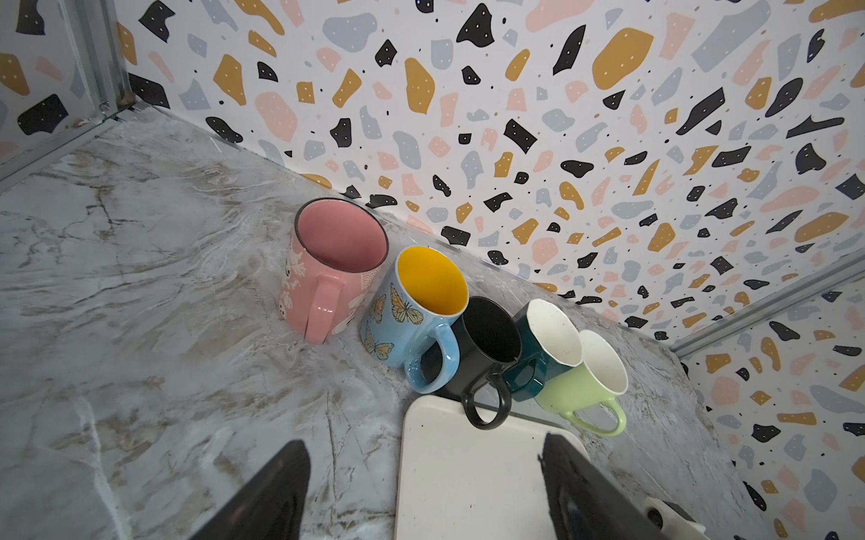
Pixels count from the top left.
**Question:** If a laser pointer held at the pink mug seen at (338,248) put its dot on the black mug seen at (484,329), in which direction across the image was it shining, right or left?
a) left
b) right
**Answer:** b

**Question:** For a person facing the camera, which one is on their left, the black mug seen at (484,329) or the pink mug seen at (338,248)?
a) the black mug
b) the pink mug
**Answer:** a

